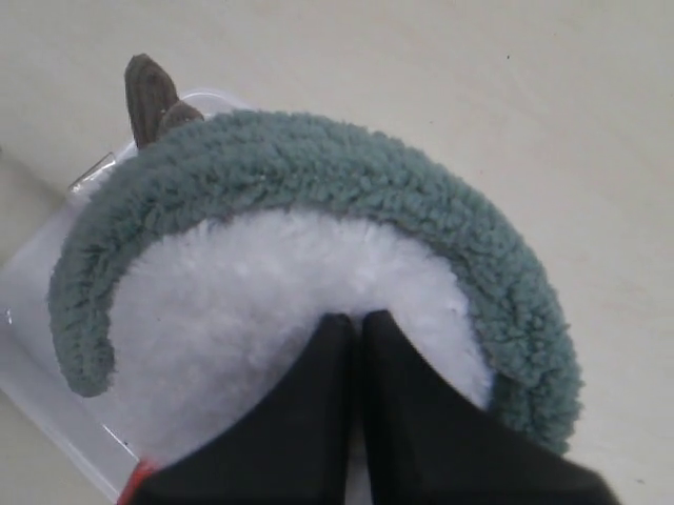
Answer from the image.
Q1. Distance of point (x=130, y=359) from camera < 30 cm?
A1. Yes.

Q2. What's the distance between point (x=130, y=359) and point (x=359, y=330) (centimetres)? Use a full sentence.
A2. Point (x=359, y=330) lies at a distance from point (x=130, y=359) of about 6 cm.

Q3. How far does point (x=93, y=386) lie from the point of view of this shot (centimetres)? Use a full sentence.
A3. Along the camera's viewing axis, point (x=93, y=386) is 14 cm out.

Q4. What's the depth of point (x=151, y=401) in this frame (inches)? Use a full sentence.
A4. The estimated depth of point (x=151, y=401) from the camera is 5 in.

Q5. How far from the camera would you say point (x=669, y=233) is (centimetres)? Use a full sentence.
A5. In this image, the depth of point (x=669, y=233) is roughly 28 cm.

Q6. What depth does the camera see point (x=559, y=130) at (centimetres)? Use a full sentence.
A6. The distance from the camera to point (x=559, y=130) is 29 cm.

